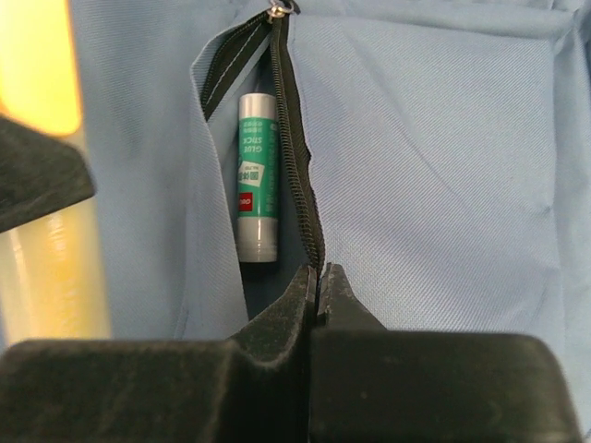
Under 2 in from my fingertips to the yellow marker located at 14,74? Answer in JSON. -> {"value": false}
